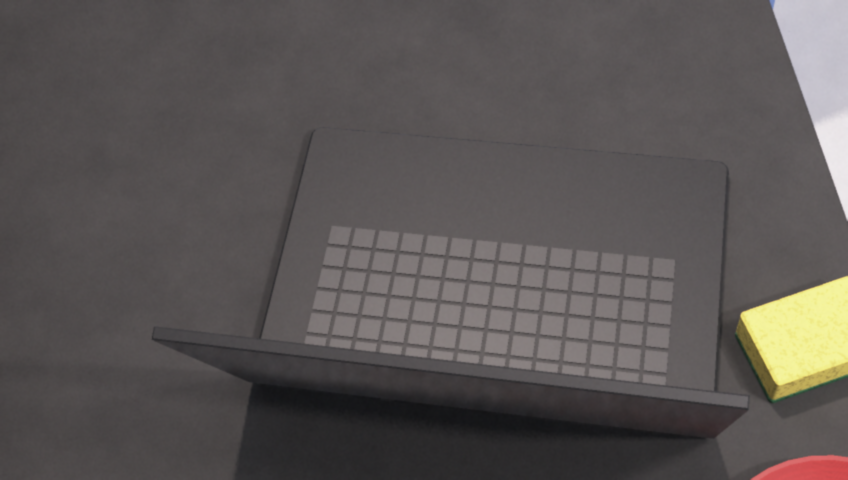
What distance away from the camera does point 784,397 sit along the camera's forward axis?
0.865 meters

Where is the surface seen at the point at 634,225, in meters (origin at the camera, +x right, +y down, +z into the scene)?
(0.160, -0.011, 0.937)

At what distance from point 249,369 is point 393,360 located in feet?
0.513

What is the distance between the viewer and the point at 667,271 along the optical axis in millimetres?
914

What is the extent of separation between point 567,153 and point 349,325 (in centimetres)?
22.2

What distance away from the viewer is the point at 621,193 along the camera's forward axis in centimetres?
95.2

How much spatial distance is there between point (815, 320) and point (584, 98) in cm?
27.1

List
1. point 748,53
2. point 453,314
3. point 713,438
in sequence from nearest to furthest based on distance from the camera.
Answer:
point 713,438 → point 453,314 → point 748,53

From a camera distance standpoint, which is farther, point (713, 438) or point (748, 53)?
point (748, 53)

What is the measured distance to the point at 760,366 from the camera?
86.1 cm

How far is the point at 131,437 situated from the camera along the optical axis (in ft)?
2.956

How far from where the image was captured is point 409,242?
3.105ft

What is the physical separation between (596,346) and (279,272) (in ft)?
0.809

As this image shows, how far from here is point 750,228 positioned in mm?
940

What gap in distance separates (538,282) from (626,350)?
8.4cm

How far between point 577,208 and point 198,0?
40.4 centimetres

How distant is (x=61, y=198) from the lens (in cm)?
101.3

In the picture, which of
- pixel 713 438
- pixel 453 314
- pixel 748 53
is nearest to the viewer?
pixel 713 438

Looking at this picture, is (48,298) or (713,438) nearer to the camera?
(713,438)

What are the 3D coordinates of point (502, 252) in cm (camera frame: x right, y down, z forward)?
(5.9, 0.9, 93.5)

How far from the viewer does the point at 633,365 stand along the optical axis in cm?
87.9

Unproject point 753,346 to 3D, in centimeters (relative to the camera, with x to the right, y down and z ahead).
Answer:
(23.0, 7.4, 86.2)
